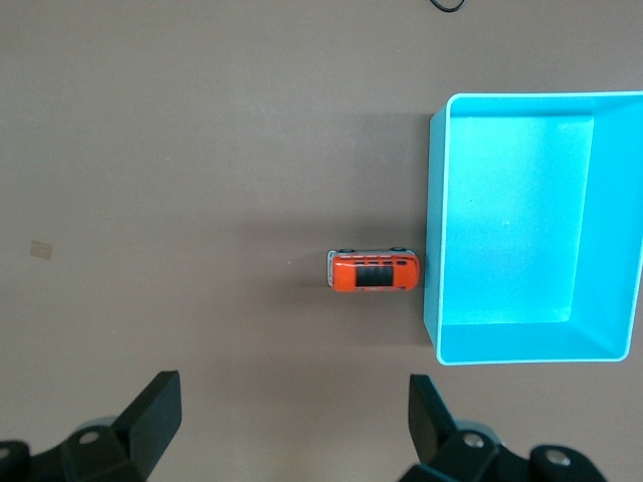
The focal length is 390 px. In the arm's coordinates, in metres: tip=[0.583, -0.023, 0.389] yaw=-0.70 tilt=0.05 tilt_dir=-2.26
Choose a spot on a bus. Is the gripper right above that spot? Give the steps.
Bus: at (372, 270)
Where the gripper would land: (313, 239)
Offset right in the picture ≈ 0.076 m
Offset up in the picture ≈ -0.033 m
Picture right, in the arm's axes = (cos(yaw), sin(yaw)) = (cos(-0.70), sin(-0.70)) = (0.765, -0.644)
Picture up, in the arm's axes = (-sin(yaw), cos(yaw)) = (0.644, 0.765)
Move = offset right · picture right + offset up · picture up = 0.076 · (0.765, -0.644) + (-0.033) · (0.644, 0.765) = (0.037, -0.074) m
New position = tip + move = (0.583, -0.023) + (0.037, -0.074) = (0.620, -0.097) m
Distance to move = √(0.037² + (-0.074)²) = 0.083 m
Lined up (within 0.02 m)? 0.083 ≥ 0.02, so no
